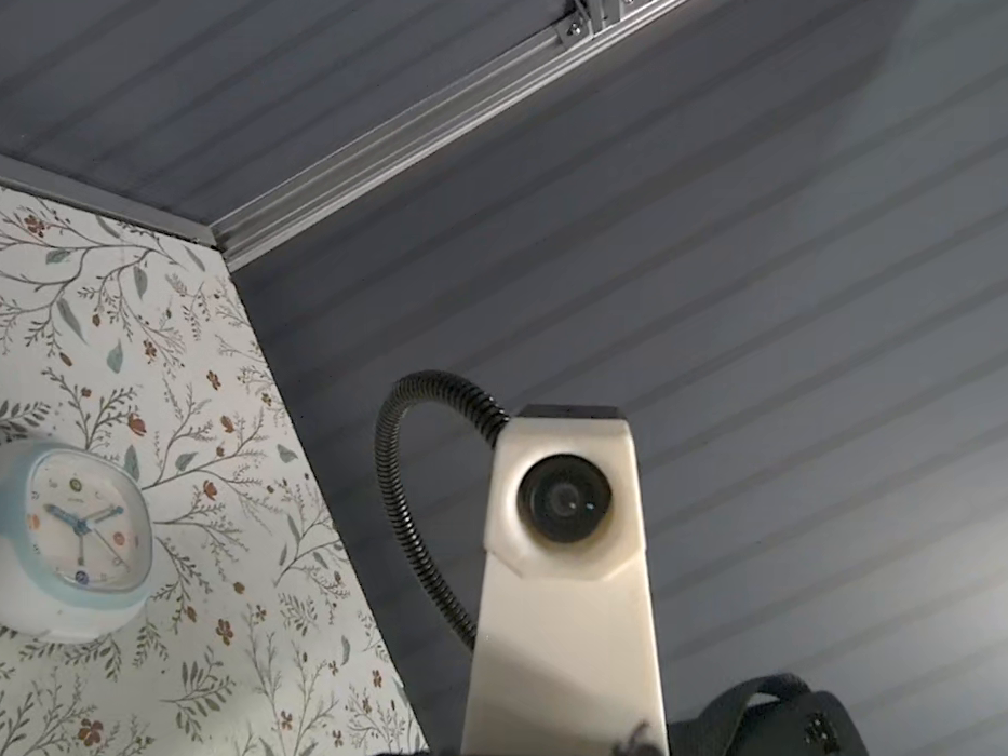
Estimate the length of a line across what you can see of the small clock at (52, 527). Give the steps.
Physical size ≈ 9.9 cm
Edges: (52, 441), (52, 639)
Apparent size = 639 − 441 = 198 px
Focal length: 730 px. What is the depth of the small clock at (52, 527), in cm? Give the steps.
Distance = focal length × physical size ÷ apparent size = 730 × 9.9 ÷ 198 = 36.5 cm
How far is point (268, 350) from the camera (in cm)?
81.0
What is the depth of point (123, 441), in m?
0.50
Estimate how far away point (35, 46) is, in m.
0.46
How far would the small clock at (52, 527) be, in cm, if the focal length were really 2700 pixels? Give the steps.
Distance = focal length × physical size ÷ apparent size = 2700 × 9.9 ÷ 198 = 135.0 cm
